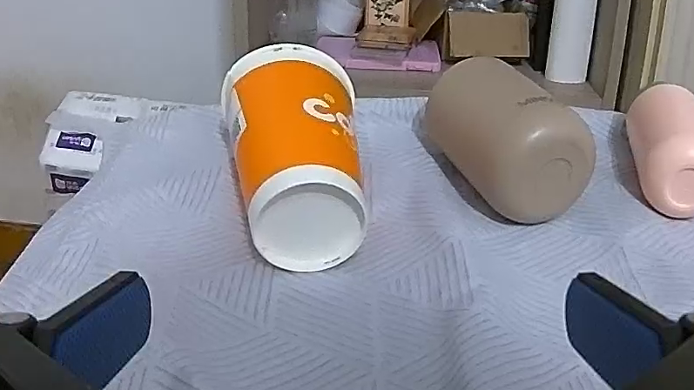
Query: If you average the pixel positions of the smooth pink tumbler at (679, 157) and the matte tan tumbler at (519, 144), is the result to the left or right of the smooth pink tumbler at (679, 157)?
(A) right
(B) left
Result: (B) left
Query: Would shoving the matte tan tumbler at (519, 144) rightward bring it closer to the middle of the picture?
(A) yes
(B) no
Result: (B) no
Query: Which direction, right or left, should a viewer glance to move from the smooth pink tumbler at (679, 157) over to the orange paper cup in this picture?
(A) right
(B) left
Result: (B) left
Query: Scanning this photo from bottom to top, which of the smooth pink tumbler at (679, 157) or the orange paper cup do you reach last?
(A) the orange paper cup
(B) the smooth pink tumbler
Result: (A) the orange paper cup
